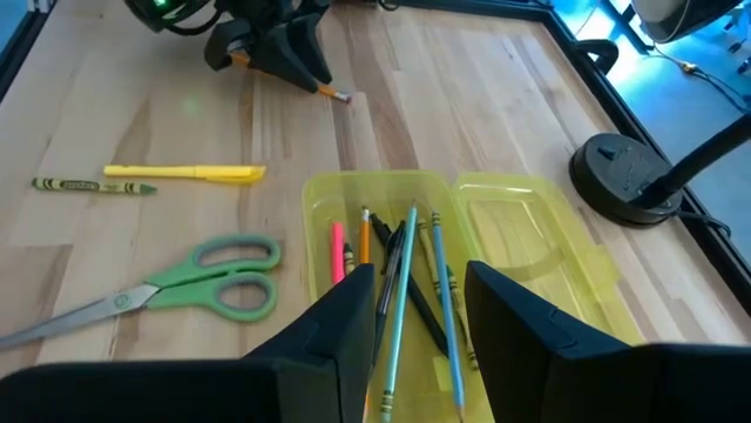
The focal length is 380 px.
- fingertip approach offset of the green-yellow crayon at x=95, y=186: 21 cm
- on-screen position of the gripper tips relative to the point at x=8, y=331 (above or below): above
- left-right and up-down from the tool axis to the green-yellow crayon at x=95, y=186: 26 cm left / 4 cm down
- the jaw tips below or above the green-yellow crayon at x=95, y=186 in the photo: below
